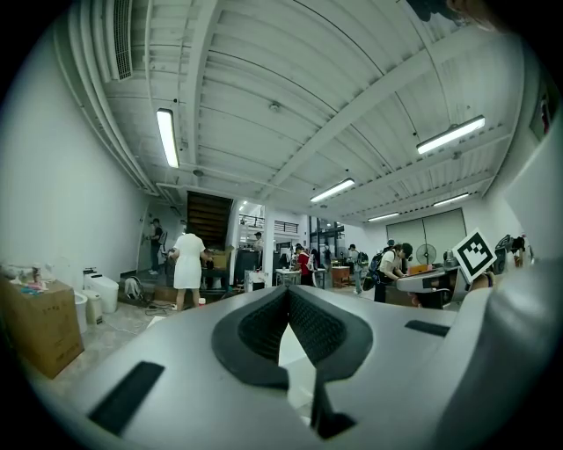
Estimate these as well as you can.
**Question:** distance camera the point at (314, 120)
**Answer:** The depth is 1.45 m.

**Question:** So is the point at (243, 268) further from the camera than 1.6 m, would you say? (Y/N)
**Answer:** Y

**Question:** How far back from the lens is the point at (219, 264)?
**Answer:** Looks like 2.74 m.

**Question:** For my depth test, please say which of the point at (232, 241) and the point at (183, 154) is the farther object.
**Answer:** Looks like the point at (232, 241).

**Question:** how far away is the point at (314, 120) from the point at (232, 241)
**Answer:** They're about 3.08 m apart.

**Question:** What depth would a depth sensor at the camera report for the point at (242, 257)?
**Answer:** Roughly 3.22 m from the viewpoint.

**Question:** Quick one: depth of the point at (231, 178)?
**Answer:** Looks like 2.86 m.

